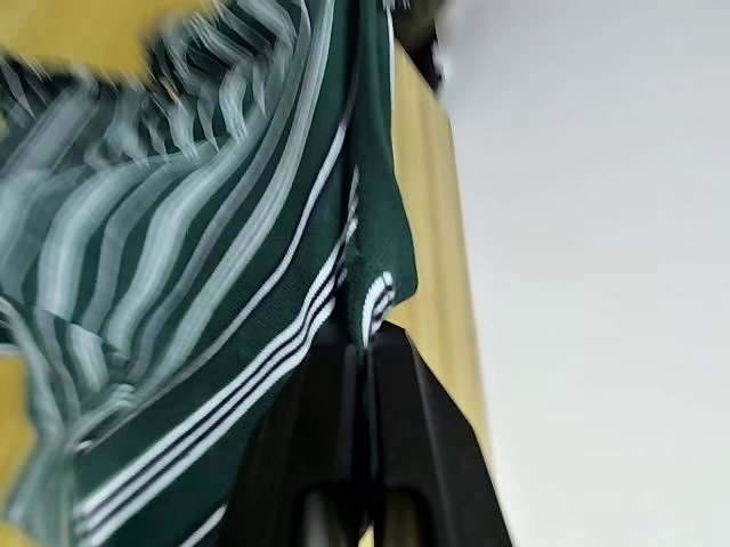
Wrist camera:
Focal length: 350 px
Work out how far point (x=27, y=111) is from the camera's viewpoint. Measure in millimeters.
around 254 mm

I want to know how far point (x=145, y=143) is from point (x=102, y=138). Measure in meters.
around 0.031 m

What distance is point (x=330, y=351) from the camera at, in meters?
around 0.075 m

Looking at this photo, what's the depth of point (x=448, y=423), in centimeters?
around 6.3 cm

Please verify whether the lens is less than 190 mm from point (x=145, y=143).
no

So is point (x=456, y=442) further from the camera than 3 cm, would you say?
yes

